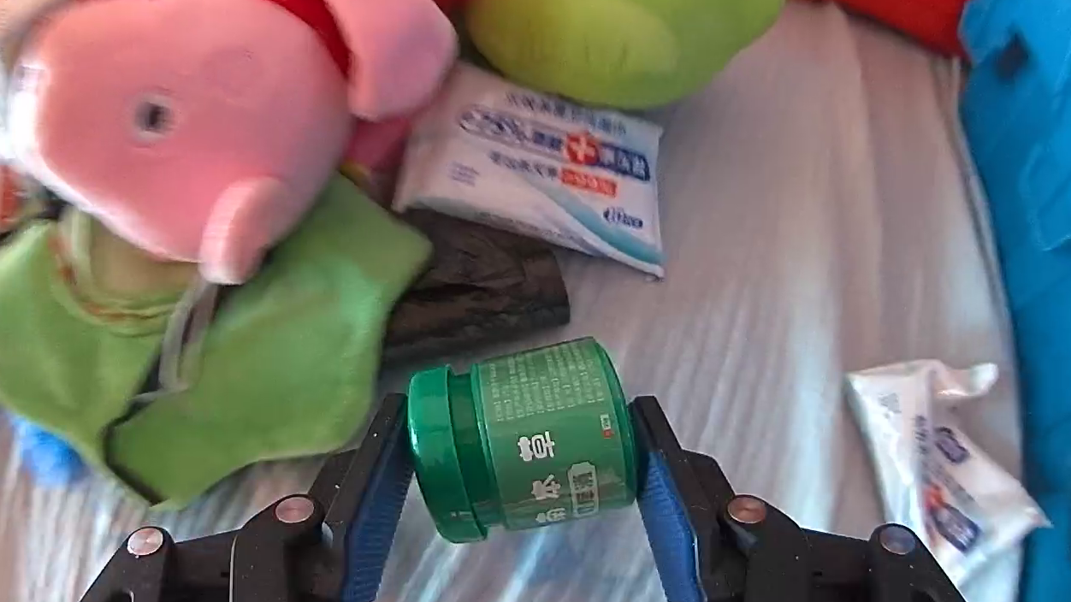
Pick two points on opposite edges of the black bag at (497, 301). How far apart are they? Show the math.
Actual size: about 5.7 cm
Opposite edges: (409, 288), (569, 313)
Size in pixels = sqrt((569 - 409)^2 + (313 - 288)^2) = 162 px
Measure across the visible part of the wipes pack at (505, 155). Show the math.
Actual size: about 10.3 cm
Opposite edges: (413, 131), (658, 195)
Size in pixels = sqrt((658 - 413)^2 + (195 - 131)^2) = 253 px
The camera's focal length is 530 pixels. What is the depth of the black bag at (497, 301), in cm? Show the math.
Depth = focal length * actual size / size in pixels = 530 * 5.7 / 162 = 18.6 cm
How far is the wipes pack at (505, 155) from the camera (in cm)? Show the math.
Depth = focal length * actual size / size in pixels = 530 * 10.3 / 253 = 21.6 cm
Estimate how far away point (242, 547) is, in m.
0.064
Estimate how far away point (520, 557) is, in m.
0.156
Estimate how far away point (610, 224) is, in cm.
20.6
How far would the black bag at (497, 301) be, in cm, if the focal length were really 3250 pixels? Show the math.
Depth = focal length * actual size / size in pixels = 3250 * 5.7 / 162 = 114.4 cm
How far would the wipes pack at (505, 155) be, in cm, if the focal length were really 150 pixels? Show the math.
Depth = focal length * actual size / size in pixels = 150 * 10.3 / 253 = 6.1 cm
